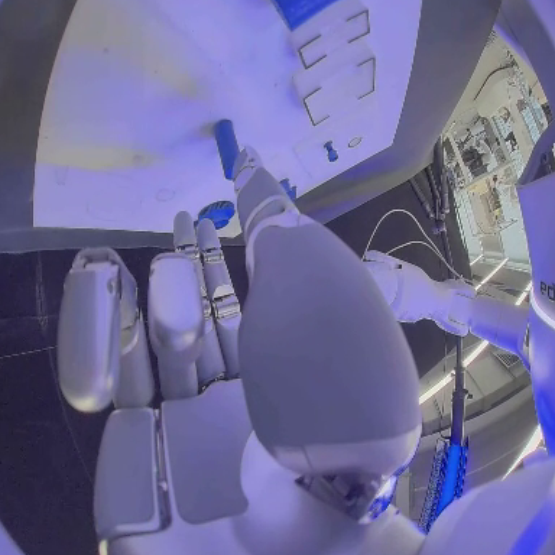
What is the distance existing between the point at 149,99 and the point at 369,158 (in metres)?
0.360

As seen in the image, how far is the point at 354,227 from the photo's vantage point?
0.703m

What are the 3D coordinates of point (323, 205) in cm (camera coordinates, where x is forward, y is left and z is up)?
(50.4, -12.4, 15.2)

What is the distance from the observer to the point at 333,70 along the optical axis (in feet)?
0.372

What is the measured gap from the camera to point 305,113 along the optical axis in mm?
171

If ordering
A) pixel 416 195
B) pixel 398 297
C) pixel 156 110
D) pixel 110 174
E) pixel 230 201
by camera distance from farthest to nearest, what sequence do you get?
1. pixel 416 195
2. pixel 398 297
3. pixel 230 201
4. pixel 110 174
5. pixel 156 110

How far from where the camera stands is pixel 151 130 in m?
0.117

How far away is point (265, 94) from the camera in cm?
13.4

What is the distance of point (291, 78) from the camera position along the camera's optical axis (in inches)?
5.02

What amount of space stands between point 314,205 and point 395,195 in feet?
1.381

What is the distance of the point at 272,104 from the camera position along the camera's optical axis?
0.147 m

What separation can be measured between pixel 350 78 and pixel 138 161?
0.196m

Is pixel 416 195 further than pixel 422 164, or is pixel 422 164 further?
pixel 416 195

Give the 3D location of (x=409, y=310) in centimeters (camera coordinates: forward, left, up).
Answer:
(38.6, -29.9, -6.2)

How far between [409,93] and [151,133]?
29.4 centimetres

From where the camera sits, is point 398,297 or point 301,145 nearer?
point 301,145

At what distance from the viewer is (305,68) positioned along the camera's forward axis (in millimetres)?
110

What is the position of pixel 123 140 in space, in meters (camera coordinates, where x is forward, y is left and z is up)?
(0.109, 0.122, 0.086)

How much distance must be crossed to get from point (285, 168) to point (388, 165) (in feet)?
1.017

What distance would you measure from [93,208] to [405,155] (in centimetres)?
58.2

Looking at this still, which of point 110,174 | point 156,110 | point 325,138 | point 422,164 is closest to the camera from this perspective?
point 156,110

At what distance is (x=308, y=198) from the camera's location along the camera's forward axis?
0.409m
